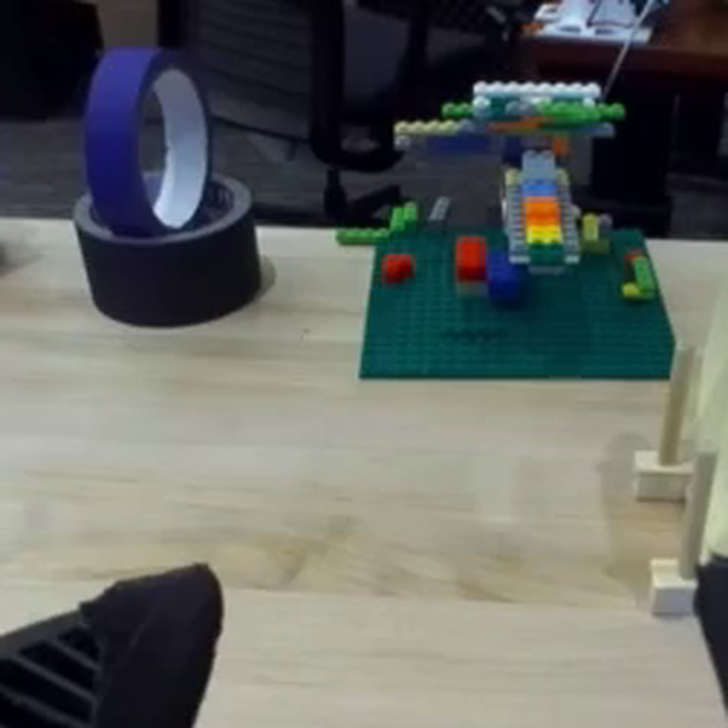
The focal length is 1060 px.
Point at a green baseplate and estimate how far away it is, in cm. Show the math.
Location: (576, 333)
Opposite edges: (371, 303), (660, 303)
Apparent span = 660 − 371 = 289 px
Real span ≈ 15.6 cm
Depth = focal length × real span / apparent span = 1060 × 15.6 / 289 = 57.2 cm
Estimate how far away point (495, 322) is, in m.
0.555
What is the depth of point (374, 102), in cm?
187.9
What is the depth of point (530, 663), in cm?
37.9
